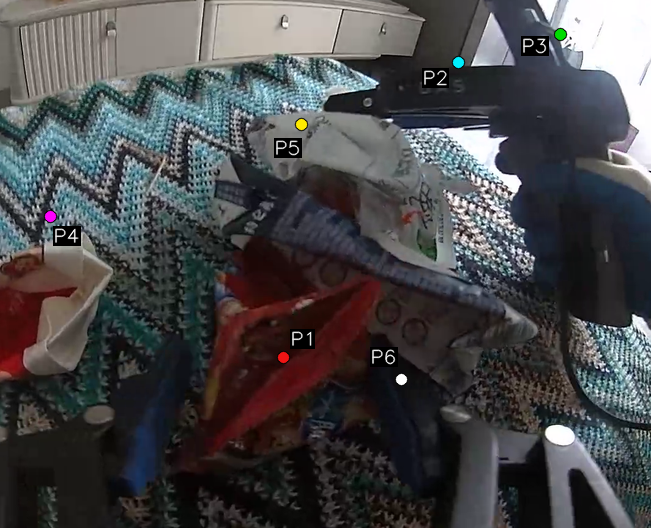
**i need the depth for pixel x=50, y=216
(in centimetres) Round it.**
Roughly 15 cm.

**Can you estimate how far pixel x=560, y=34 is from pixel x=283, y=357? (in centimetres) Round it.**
Roughly 289 cm.

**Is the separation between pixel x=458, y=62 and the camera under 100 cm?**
No.

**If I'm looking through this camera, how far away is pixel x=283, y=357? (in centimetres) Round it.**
Roughly 10 cm.

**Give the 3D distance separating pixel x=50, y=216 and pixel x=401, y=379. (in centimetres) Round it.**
Roughly 17 cm.

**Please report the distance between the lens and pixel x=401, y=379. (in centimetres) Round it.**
Roughly 9 cm.

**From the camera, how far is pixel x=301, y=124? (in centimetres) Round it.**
Roughly 15 cm.

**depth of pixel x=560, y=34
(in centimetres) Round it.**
Roughly 186 cm.

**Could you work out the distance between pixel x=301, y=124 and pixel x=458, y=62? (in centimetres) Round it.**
Roughly 186 cm.

